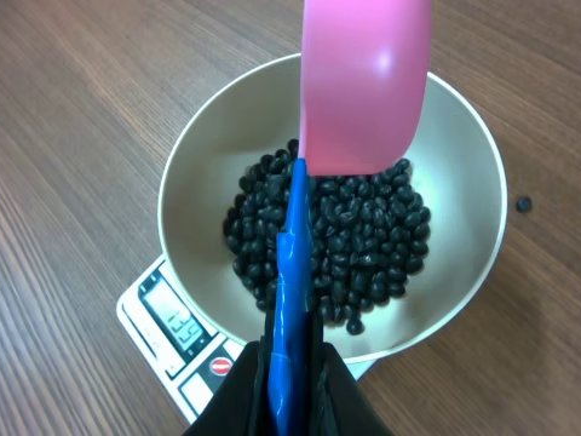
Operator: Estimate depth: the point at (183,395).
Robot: 249 mm
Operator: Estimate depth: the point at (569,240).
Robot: 259 mm
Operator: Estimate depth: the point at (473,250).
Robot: 186 mm
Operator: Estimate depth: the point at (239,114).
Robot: 236 mm
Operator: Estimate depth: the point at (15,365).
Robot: 294 mm
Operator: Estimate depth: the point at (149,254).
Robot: 309 mm
